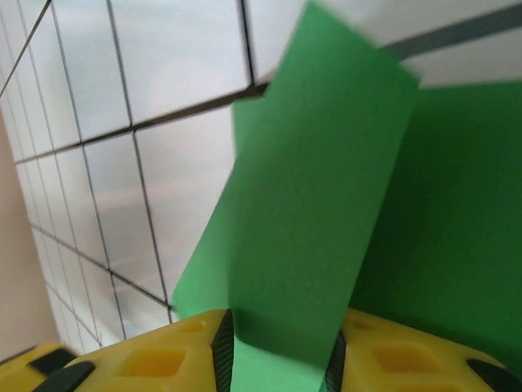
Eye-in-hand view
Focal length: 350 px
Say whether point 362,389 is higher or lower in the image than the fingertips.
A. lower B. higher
A.
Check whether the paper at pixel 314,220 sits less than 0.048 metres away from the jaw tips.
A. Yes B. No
A.
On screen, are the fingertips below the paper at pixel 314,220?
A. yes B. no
A.
